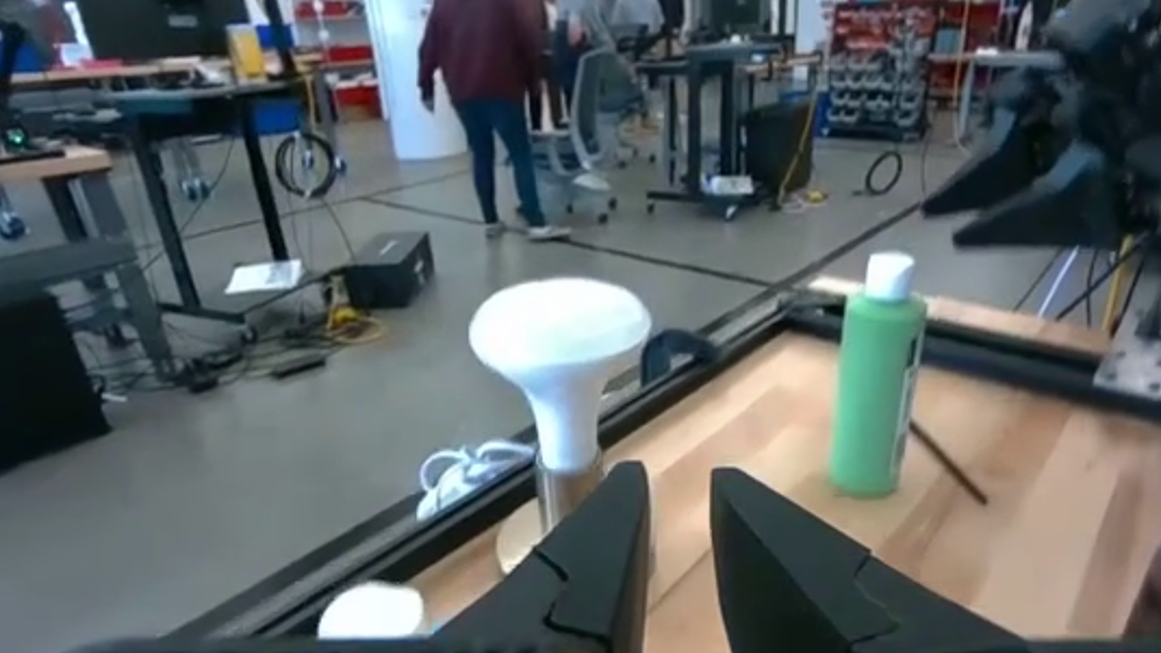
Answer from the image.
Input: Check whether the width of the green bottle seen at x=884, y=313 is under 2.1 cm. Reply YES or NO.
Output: NO
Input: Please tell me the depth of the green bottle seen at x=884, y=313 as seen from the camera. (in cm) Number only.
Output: 42.8
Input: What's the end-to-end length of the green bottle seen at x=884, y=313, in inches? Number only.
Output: 6.5
